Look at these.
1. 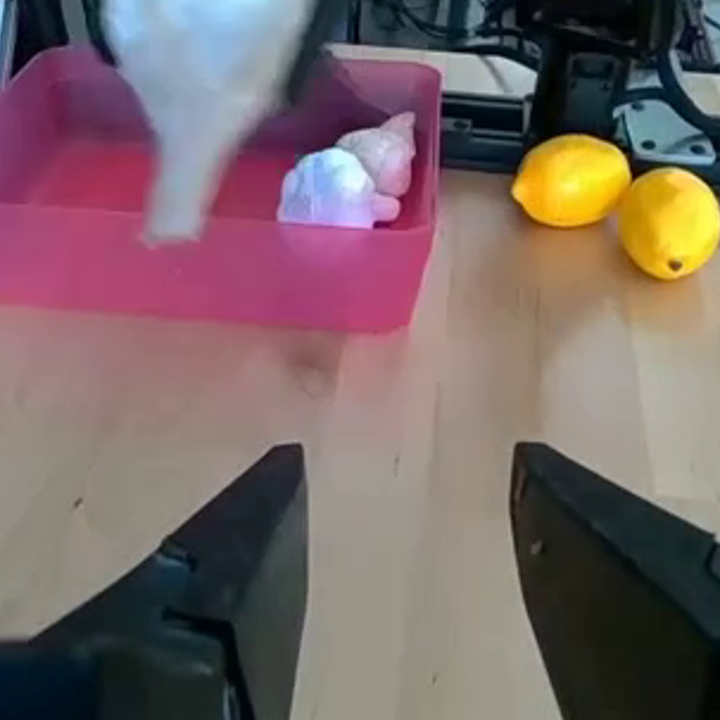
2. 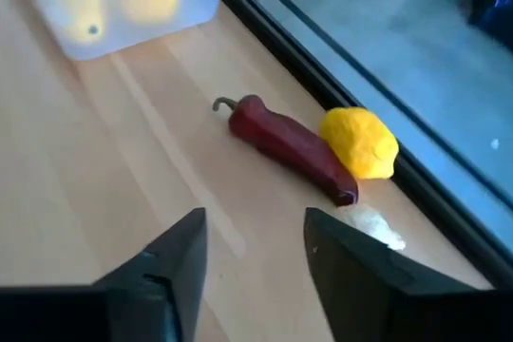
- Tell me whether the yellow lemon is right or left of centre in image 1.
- Right.
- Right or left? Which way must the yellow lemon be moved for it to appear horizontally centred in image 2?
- Left.
